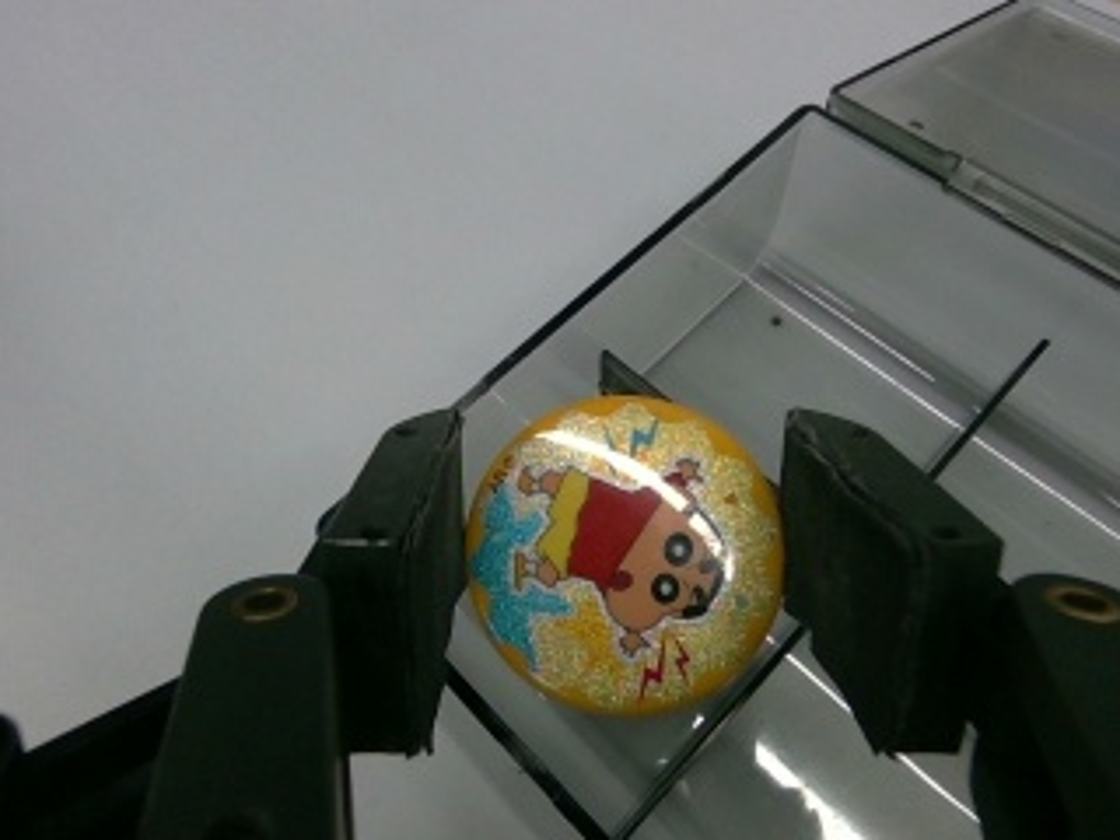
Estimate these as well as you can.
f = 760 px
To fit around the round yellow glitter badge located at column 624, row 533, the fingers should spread 38 millimetres.
